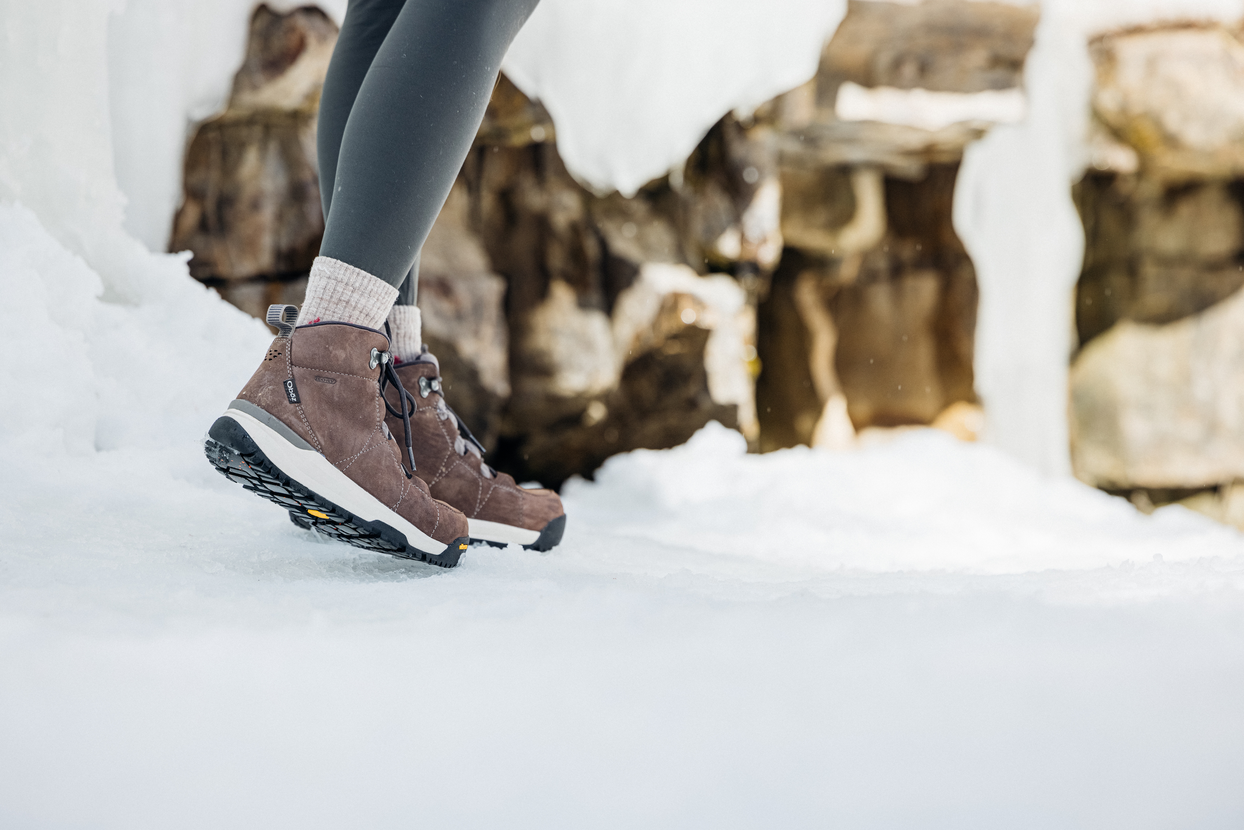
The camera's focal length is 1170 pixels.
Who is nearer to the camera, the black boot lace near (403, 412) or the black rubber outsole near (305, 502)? The black rubber outsole
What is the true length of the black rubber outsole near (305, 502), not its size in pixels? Approx. 10.4 inches
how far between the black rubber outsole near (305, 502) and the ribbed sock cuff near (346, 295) Approx. 8.0 inches
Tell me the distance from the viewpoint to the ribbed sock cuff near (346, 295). Approx. 44.9 inches
